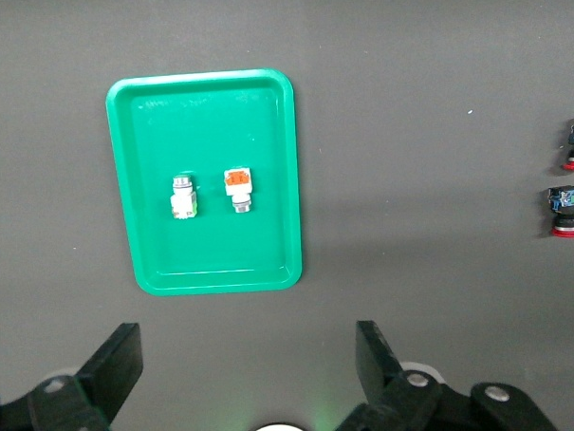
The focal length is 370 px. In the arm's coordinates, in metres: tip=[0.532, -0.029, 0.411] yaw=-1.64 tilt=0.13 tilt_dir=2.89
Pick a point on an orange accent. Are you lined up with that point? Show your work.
Orange accent: at (235, 178)
Where the gripper would land: (273, 189)
Offset right in the image ≈ -0.054 m
Offset up in the image ≈ 0.021 m
Image right, in the arm's axes = (cos(yaw), sin(yaw)) = (cos(-1.64), sin(-1.64)) = (-0.069, -0.998)
Image up, in the arm's axes = (-sin(yaw), cos(yaw)) = (0.998, -0.069)
Move = offset right · image right + offset up · image up = -0.054 · (-0.069, -0.998) + 0.021 · (0.998, -0.069) = (0.025, 0.052) m
Goal = tip + move = (0.532, -0.029) + (0.025, 0.052) = (0.557, 0.023) m
Distance to move = √(0.025² + 0.052²) = 0.058 m
Lined up (within 0.02 m)? 0.058 ≥ 0.02, so no
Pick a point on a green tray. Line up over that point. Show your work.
Green tray: at (197, 124)
Where the gripper would land: (273, 189)
Offset right in the image ≈ -0.111 m
Offset up in the image ≈ 0.100 m
Image right, in the arm's axes = (cos(yaw), sin(yaw)) = (cos(-1.64), sin(-1.64)) = (-0.069, -0.998)
Image up, in the arm's axes = (-sin(yaw), cos(yaw)) = (0.998, -0.069)
Move = offset right · image right + offset up · image up = -0.111 · (-0.069, -0.998) + 0.100 · (0.998, -0.069) = (0.107, 0.104) m
Goal = tip + move = (0.532, -0.029) + (0.107, 0.104) = (0.639, 0.075) m
Distance to move = √(0.107² + 0.104²) = 0.149 m
Already lined up (within 0.02 m)? 0.149 ≥ 0.02, so no
